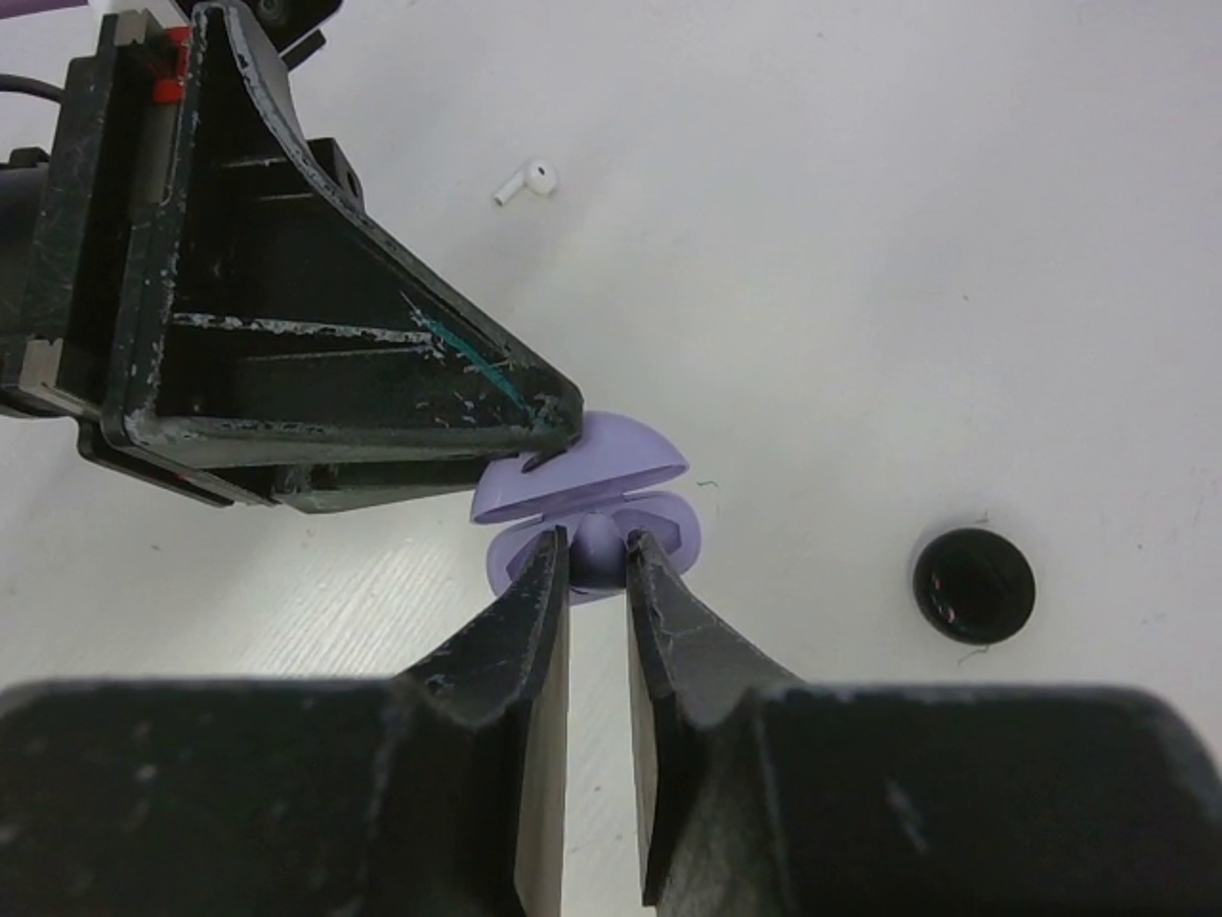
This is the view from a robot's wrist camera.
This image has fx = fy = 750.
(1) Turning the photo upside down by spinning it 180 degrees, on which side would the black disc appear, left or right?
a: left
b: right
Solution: a
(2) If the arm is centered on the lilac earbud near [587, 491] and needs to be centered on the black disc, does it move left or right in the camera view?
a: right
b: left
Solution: a
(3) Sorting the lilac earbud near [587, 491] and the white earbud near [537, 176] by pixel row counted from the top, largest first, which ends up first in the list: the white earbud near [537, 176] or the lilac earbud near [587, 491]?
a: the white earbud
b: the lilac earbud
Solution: b
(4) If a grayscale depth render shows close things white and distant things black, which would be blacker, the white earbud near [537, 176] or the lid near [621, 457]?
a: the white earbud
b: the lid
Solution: a
